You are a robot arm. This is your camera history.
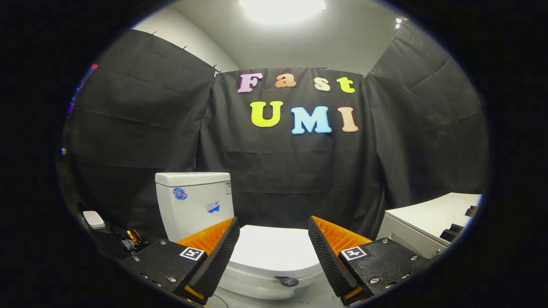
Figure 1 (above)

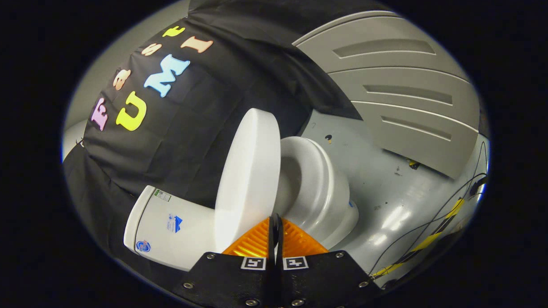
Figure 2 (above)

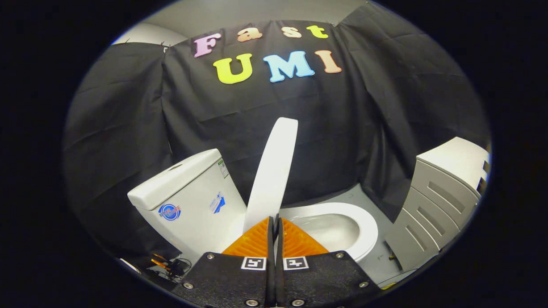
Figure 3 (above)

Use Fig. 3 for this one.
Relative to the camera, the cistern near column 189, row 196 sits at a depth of 0.29 meters.
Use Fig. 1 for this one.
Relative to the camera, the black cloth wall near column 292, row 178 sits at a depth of 1.22 meters.
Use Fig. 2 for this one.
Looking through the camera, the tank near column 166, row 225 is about 0.30 meters away.
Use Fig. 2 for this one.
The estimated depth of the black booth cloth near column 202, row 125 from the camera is 0.94 meters.
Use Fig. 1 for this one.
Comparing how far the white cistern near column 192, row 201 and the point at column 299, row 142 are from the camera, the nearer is the white cistern near column 192, row 201.
